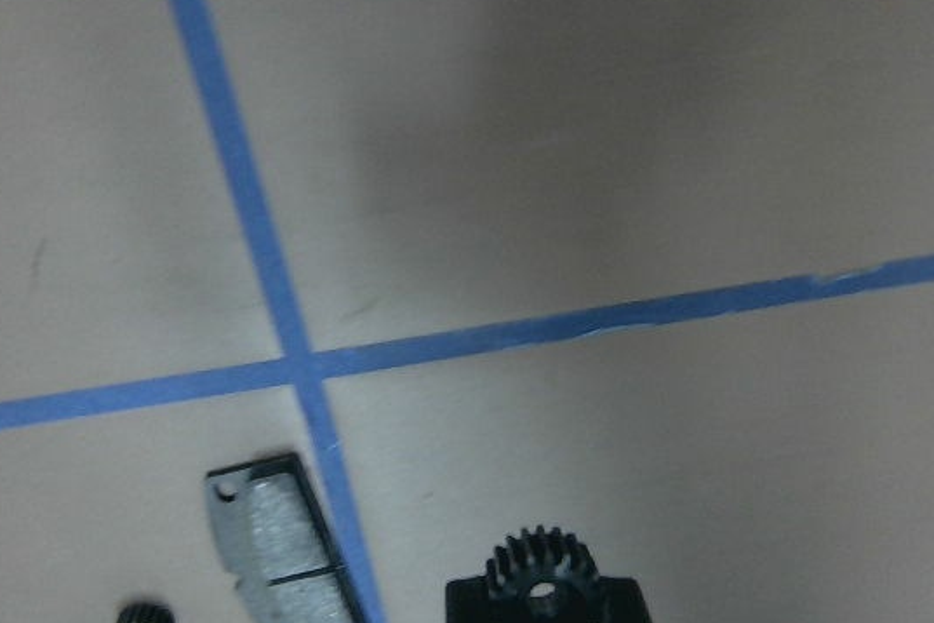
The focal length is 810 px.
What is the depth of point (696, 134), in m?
0.254
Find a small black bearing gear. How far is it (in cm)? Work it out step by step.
Pixel: (541, 578)
Edges: (490, 598), (600, 584)
Apparent size = √((600 - 490)² + (598 - 584)²) = 111 px
True size ≈ 2.1 cm
Depth = focal length × true size / apparent size = 810 × 2.1 / 111 = 15.3 cm
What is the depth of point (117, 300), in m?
0.259
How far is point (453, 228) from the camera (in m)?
0.259
